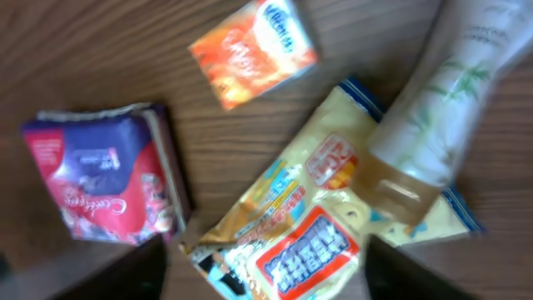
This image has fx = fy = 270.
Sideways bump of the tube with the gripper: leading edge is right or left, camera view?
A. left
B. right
B
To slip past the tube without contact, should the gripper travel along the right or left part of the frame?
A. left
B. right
A
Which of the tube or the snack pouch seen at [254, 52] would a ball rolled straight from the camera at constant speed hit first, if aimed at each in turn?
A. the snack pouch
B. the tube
B
